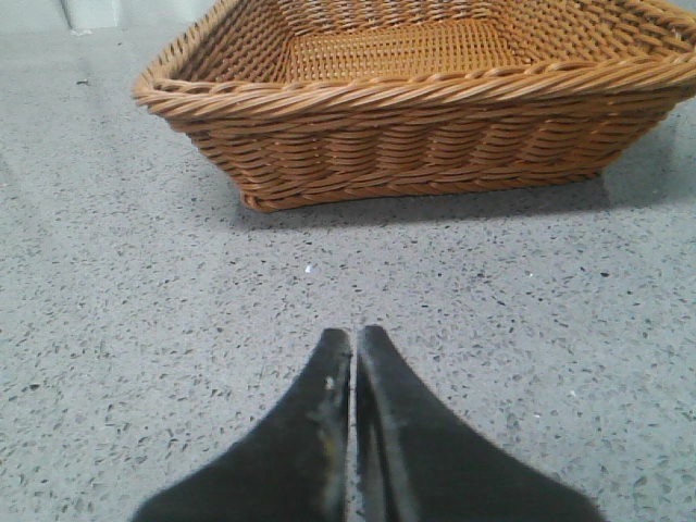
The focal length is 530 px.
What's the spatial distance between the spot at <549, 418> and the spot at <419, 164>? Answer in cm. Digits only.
12.0

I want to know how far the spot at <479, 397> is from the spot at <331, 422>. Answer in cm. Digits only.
10.2

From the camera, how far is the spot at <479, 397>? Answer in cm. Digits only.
16.3

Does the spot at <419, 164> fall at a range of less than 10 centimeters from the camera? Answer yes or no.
No

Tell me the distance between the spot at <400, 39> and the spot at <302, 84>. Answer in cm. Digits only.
26.8

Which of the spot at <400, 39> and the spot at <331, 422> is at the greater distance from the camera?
spot at <400, 39>

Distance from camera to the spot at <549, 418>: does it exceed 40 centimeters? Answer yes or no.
No

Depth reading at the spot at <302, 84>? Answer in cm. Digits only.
20.3

